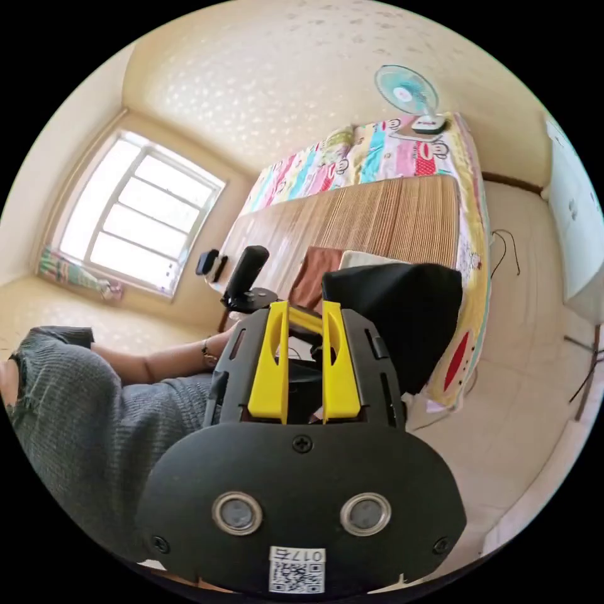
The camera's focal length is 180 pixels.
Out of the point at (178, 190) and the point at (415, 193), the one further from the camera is the point at (178, 190).
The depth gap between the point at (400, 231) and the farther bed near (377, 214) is 89 millimetres.
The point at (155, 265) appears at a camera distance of 1714 millimetres.
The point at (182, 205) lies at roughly 1678 millimetres from the camera.
